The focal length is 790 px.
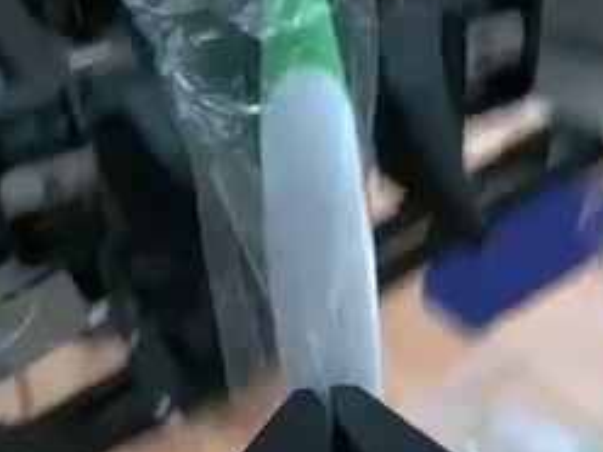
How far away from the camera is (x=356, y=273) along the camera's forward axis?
0.125 meters

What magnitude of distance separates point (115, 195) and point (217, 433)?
37.3cm

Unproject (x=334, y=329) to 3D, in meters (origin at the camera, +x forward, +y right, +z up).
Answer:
(0.122, 0.005, -0.016)

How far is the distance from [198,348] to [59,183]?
36.6 centimetres

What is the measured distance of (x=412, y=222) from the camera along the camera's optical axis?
2.236ft

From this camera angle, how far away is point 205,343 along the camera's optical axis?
59.0 cm

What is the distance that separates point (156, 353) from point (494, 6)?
16.36 inches

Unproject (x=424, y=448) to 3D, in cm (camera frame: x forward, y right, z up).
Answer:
(8.3, 1.3, -2.4)

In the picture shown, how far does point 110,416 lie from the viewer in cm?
59.0

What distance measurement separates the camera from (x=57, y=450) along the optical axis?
0.573 meters

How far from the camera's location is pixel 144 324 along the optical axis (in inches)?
23.77

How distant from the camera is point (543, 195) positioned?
2.175ft

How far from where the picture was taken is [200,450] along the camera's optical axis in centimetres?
55.2

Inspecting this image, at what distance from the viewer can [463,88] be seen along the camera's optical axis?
0.891ft

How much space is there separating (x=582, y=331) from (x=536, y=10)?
12.18 inches

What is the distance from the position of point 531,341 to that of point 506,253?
101 millimetres

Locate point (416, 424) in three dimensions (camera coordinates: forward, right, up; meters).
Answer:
(0.505, 0.073, -0.127)

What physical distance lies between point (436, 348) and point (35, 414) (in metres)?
0.334
